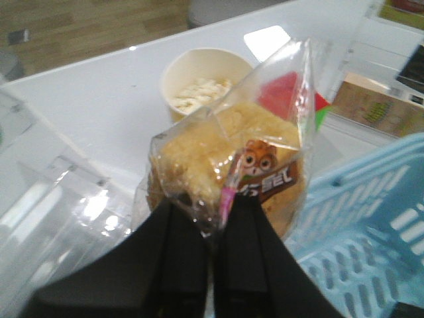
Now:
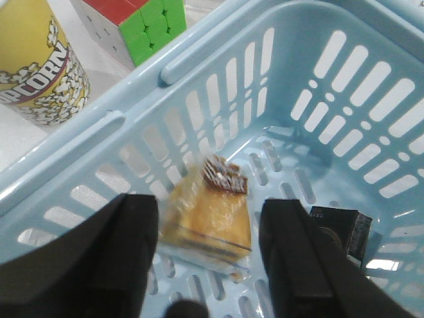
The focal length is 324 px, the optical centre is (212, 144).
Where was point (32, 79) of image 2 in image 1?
hidden
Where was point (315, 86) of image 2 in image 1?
[422, 208]
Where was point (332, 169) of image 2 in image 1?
[416, 277]
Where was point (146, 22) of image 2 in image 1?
hidden
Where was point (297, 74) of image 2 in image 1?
[409, 197]
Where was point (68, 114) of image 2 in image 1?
hidden
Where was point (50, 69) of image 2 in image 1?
hidden
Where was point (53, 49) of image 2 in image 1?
hidden
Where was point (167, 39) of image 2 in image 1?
hidden
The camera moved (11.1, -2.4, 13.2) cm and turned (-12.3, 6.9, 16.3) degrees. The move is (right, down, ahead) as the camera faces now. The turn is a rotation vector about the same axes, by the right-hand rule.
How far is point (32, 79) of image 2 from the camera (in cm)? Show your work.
Match in image 1: hidden, so can't triangulate
Depth by eye ≈ 30.1 cm
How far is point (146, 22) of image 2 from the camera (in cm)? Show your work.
Match in image 1: hidden, so can't triangulate
Depth by eye ≈ 35.0 cm
